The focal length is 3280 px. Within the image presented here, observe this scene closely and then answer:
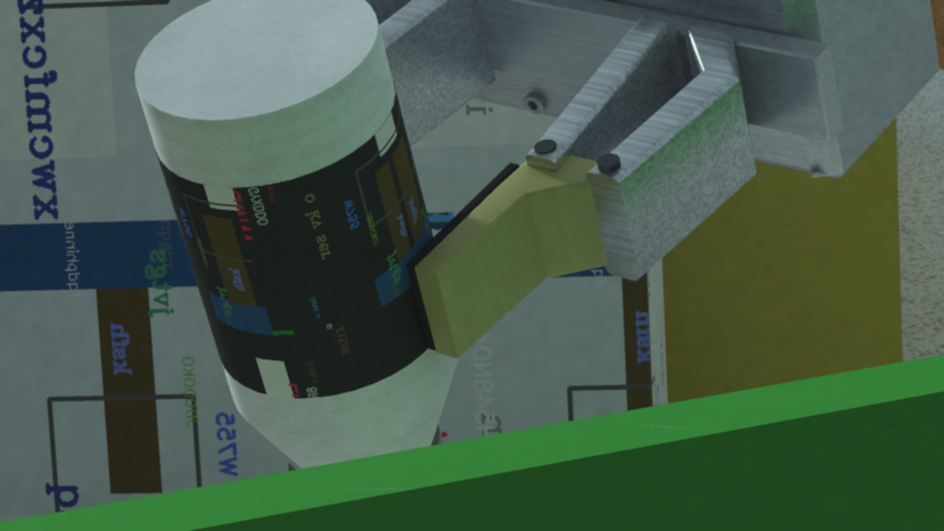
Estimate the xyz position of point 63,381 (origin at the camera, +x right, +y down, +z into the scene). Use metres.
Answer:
(-0.112, 0.032, 0.898)

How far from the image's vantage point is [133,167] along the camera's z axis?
2.901 ft

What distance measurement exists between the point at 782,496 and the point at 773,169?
51.4cm

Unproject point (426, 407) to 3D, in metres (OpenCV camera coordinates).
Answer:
(-0.009, 0.028, 0.641)

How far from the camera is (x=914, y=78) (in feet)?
2.295

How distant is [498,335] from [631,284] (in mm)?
39

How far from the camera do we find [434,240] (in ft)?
2.059

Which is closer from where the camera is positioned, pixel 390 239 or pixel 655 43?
pixel 390 239

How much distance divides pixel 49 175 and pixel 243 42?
283 mm

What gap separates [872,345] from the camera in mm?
977

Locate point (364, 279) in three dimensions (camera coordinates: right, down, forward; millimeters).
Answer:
(-20, 3, 617)

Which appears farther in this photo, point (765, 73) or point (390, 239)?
point (765, 73)

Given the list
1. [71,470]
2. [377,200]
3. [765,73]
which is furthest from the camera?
[71,470]

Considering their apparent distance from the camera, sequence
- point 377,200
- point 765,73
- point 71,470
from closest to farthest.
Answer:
point 377,200
point 765,73
point 71,470

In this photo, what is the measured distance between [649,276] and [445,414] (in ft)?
0.219

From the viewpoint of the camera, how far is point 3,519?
0.907m

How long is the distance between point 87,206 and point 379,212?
0.943 feet

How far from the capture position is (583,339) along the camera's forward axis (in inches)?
34.54

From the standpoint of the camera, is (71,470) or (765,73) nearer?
(765,73)

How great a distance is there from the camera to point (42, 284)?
893 mm

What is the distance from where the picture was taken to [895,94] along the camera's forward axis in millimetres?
694

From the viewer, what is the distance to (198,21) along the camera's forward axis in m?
0.624

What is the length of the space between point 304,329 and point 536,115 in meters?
0.258
